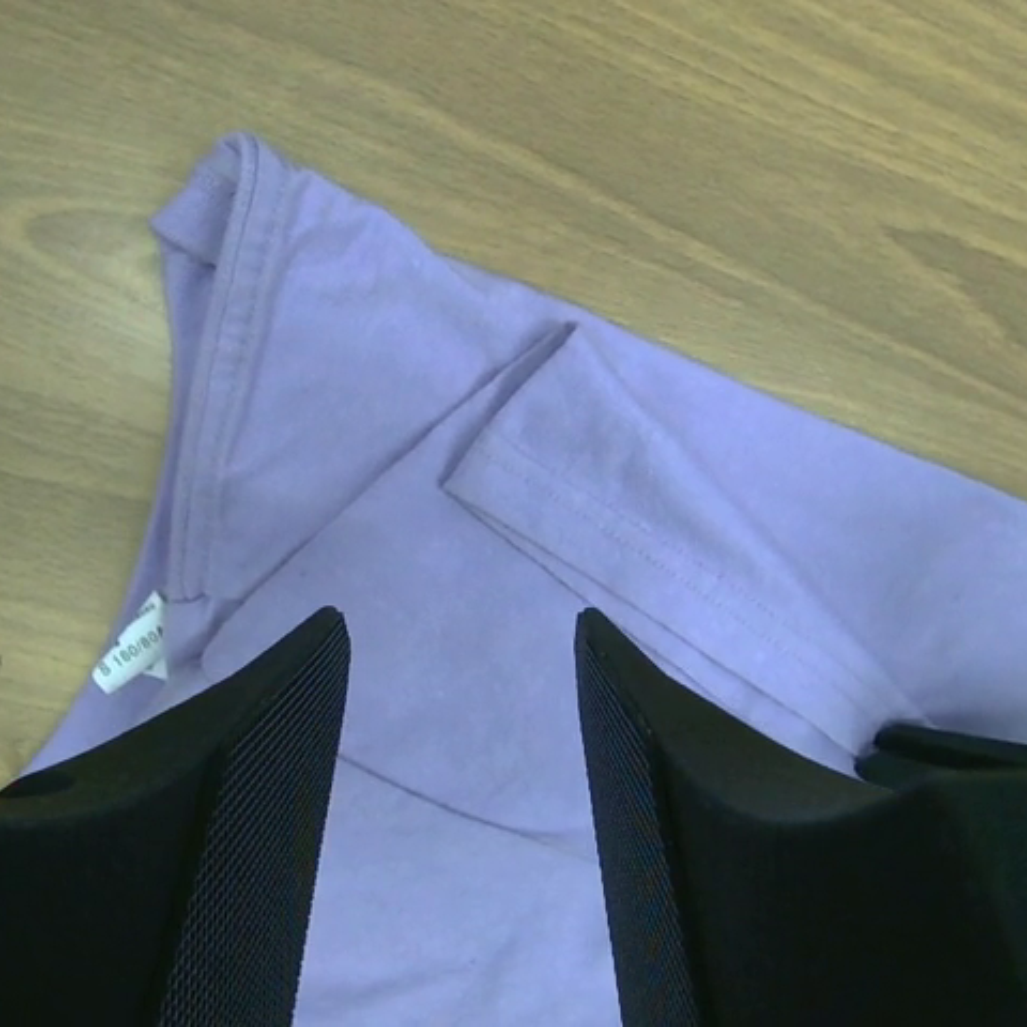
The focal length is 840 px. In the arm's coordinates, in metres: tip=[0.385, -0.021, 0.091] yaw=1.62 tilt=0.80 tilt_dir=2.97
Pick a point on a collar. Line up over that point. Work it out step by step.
Collar: pixel (230, 300)
Going straight down, the gripper lands at: (406, 553)
Error right in the picture ≈ -0.043 m
Error up in the picture ≈ 0.063 m
Picture right, in the arm's axes = (cos(yaw), sin(yaw)) = (cos(1.62), sin(1.62)) = (-0.049, 0.999)
Picture up, in the arm's axes = (-sin(yaw), cos(yaw)) = (-0.999, -0.049)
Move = error right · picture right + error up · picture up = -0.043 · (-0.049, 0.999) + 0.063 · (-0.999, -0.049) = (-0.061, -0.046) m
New position = tip + move = (0.385, -0.021) + (-0.061, -0.046) = (0.324, -0.067) m
Length of the move = √((-0.061)² + (-0.046)²) = 0.076 m
Lined up before moving (within 0.02 m)? 0.076 ≥ 0.02, so no
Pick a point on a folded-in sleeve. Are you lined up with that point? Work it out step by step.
Folded-in sleeve: pixel (657, 535)
Going straight down, the gripper lands at: (406, 553)
Error right in the picture ≈ 0.071 m
Error up in the picture ≈ 0.002 m
Picture right, in the arm's axes = (cos(yaw), sin(yaw)) = (cos(1.62), sin(1.62)) = (-0.049, 0.999)
Picture up, in the arm's axes = (-sin(yaw), cos(yaw)) = (-0.999, -0.049)
Move = error right · picture right + error up · picture up = 0.071 · (-0.049, 0.999) + 0.002 · (-0.999, -0.049) = (-0.005, 0.071) m
New position = tip + move = (0.385, -0.021) + (-0.005, 0.071) = (0.380, 0.050) m
Length of the move = √((-0.005)² + 0.071²) = 0.071 m
Lined up (within 0.02 m)? 0.071 ≥ 0.02, so no
